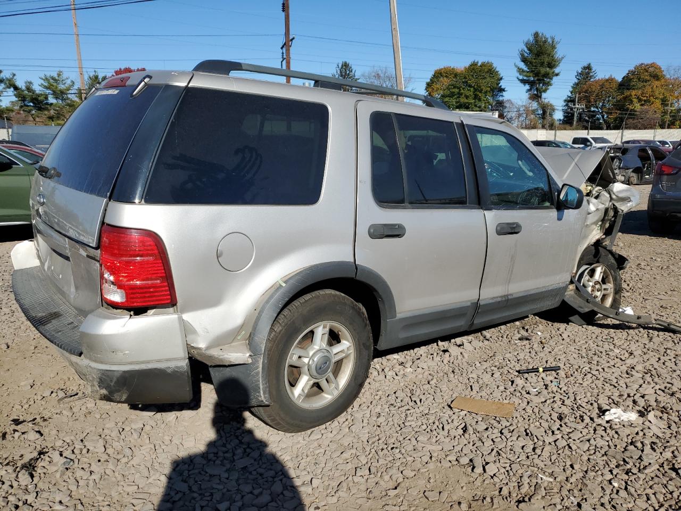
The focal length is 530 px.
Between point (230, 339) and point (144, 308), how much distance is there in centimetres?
45

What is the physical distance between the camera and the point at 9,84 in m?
52.2

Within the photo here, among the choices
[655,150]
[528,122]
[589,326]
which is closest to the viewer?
[589,326]

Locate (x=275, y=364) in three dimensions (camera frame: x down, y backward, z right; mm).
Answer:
(585, -2840, -348)

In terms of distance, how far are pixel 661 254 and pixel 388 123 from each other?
672cm

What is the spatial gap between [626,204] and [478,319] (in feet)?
8.02

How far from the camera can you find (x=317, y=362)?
10.0 feet

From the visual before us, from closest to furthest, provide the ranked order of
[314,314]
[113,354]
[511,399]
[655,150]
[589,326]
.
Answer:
[113,354] → [314,314] → [511,399] → [589,326] → [655,150]

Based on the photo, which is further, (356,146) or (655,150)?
(655,150)

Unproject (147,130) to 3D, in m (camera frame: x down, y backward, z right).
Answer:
(-0.60, -2.54, -0.92)

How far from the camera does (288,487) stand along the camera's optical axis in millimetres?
2697

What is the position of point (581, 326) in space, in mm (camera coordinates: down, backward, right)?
(676, -5090, 2312)

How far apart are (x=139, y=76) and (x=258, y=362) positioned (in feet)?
5.45

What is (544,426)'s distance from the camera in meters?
3.27

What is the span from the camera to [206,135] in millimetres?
2635

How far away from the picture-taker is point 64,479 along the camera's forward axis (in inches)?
106

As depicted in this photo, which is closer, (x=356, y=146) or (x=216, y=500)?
(x=216, y=500)

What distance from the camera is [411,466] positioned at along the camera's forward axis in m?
2.88

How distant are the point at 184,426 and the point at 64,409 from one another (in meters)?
0.81

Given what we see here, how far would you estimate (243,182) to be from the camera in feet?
8.90

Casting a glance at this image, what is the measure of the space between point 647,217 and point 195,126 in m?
11.8

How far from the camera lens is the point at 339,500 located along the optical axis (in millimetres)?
2602

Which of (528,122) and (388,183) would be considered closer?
(388,183)
